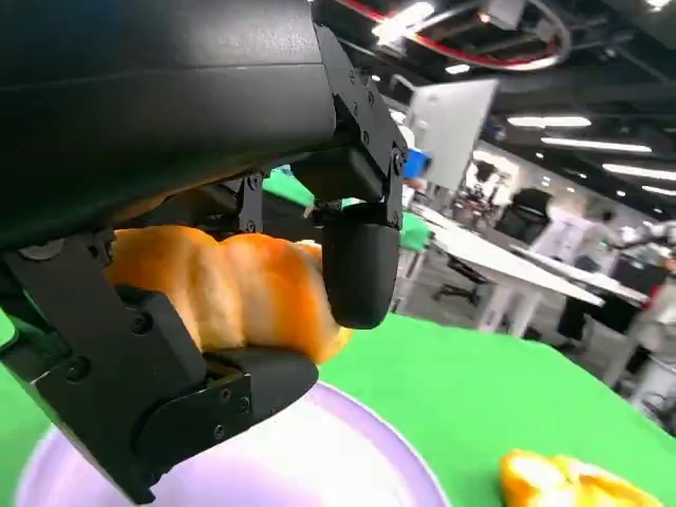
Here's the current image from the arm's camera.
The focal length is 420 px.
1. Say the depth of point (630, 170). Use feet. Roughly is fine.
17ft
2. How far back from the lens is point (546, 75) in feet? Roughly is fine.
17ft
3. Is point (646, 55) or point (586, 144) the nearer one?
Point (646, 55)
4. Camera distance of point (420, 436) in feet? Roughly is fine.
1ft
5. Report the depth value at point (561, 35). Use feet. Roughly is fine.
15ft
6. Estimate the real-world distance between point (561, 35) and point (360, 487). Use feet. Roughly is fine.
18ft
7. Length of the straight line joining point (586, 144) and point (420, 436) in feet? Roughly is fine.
20ft
